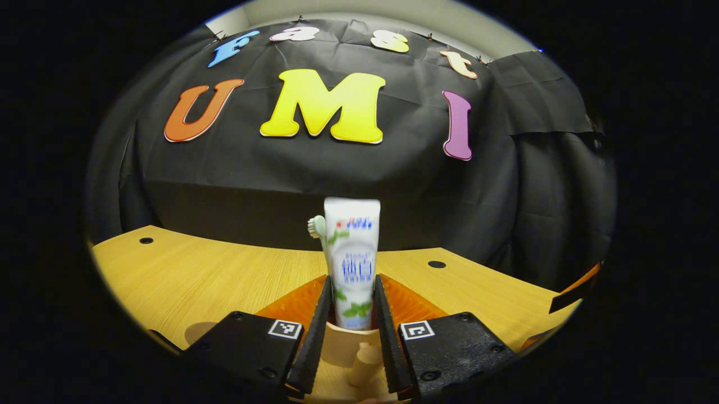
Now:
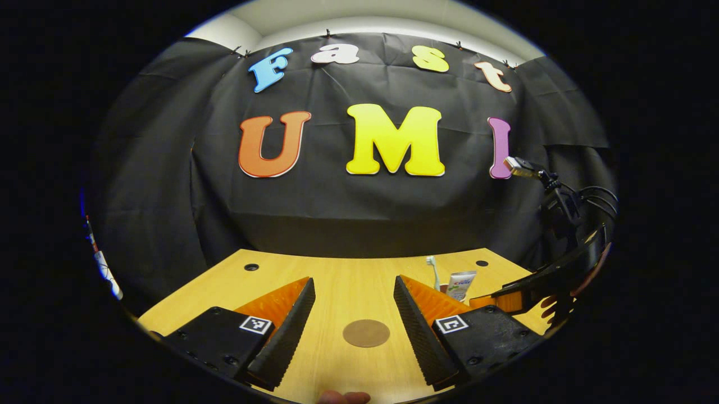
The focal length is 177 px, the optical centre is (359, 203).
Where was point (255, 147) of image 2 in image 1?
[183, 113]
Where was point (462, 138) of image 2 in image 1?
[410, 108]
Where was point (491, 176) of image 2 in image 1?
[446, 153]
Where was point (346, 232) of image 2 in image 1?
[247, 209]
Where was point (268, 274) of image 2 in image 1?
[155, 249]
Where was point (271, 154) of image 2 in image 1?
[193, 118]
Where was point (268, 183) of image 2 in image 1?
[181, 147]
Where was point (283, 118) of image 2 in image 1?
[217, 85]
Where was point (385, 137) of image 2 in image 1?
[312, 98]
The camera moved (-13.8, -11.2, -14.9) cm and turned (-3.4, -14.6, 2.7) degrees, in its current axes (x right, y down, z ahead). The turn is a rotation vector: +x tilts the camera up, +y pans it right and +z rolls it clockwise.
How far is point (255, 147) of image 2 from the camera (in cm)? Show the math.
Match in image 1: (183, 113)
Lens distortion: too large to triangulate
Estimated depth ≈ 56.5 cm
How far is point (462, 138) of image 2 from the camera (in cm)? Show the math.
Match in image 1: (410, 108)
Lens distortion: too large to triangulate
Estimated depth ≈ 57.4 cm
